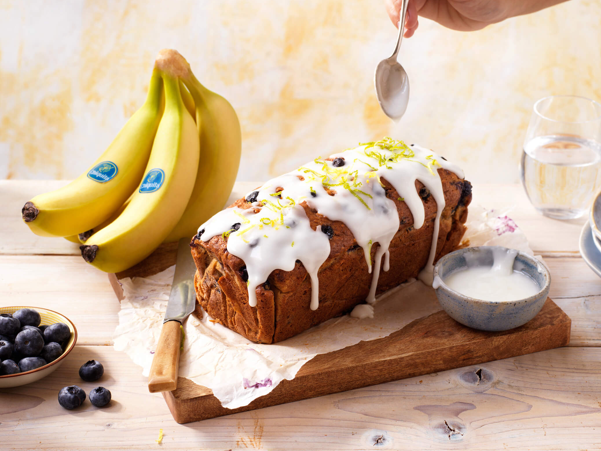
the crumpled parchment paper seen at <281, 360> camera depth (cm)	68
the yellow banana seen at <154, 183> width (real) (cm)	4
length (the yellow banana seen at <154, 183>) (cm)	18
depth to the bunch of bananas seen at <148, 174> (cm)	79
